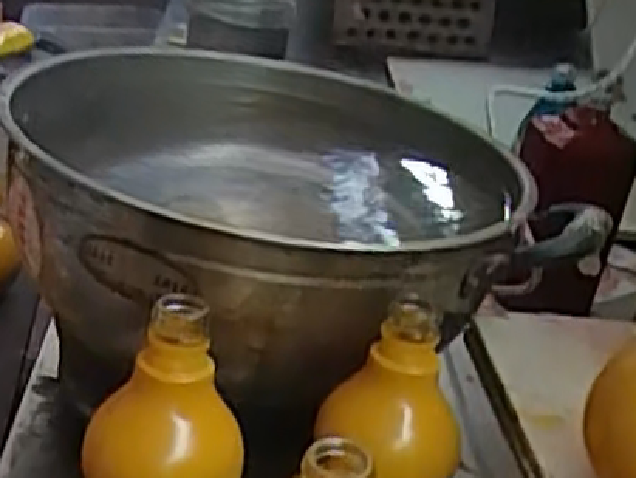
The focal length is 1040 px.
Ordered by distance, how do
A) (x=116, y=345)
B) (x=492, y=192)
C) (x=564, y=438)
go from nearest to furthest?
(x=564, y=438) < (x=116, y=345) < (x=492, y=192)

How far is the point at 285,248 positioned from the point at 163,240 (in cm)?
5.8

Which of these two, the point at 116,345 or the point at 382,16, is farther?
the point at 382,16

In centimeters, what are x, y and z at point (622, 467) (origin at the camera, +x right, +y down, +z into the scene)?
(12.4, 9.4, 42.9)

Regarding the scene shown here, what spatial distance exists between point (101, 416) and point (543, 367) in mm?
220

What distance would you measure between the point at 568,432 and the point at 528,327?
0.099m

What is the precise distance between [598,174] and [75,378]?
445 millimetres

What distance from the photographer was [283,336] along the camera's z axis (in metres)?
0.527

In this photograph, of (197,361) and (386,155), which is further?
(386,155)

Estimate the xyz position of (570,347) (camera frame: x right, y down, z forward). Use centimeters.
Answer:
(13.1, 5.7, 54.8)

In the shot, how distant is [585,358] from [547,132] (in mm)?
323

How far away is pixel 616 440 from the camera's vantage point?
42.8 centimetres

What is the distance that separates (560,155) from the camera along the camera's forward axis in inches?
32.46

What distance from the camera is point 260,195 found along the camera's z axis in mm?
642

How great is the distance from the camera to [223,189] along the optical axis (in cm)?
63.1

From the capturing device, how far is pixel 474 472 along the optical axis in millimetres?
678

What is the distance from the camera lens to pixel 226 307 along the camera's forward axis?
1.629 feet

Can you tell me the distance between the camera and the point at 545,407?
498mm

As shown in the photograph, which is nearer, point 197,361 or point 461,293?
point 197,361

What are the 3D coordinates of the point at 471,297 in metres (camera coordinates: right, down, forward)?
(0.082, 0.032, 0.563)

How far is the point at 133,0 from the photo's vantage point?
269.2cm

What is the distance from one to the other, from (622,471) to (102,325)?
0.268 meters

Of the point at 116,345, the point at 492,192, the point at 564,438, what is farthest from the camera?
the point at 492,192
